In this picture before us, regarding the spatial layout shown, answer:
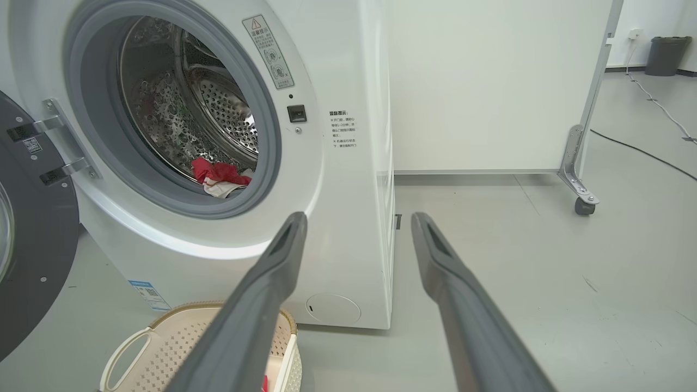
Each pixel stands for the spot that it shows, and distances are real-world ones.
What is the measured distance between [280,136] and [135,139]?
0.28m

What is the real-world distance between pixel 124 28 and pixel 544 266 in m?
0.89

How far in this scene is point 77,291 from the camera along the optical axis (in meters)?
0.72

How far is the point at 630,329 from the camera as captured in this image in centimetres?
46.0

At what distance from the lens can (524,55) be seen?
0.67 meters

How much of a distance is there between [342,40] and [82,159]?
42.8 centimetres

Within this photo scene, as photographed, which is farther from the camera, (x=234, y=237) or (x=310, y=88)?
(x=234, y=237)

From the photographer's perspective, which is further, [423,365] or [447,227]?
[447,227]

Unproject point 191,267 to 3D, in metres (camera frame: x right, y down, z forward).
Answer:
(-0.274, 0.130, 0.471)

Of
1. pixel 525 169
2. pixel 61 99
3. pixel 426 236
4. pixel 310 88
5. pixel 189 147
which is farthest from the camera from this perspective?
pixel 525 169

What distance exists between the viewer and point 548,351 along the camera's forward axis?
0.45m

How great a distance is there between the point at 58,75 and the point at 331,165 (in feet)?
1.24

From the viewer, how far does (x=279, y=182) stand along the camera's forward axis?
1.204 ft

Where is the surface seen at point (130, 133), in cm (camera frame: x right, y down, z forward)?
(-34.7, -9.8, 42.3)

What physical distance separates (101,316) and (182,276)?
1.199 ft

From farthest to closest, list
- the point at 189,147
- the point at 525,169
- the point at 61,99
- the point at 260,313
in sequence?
the point at 525,169, the point at 189,147, the point at 61,99, the point at 260,313

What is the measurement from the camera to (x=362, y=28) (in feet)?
0.80

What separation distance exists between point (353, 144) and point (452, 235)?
0.54 m

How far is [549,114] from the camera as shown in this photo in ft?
2.41

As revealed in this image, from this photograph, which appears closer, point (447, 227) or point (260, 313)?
point (260, 313)

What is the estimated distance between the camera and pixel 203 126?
0.68 meters

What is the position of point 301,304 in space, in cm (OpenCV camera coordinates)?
(-8.1, 20.1, 48.6)

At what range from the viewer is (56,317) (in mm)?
641
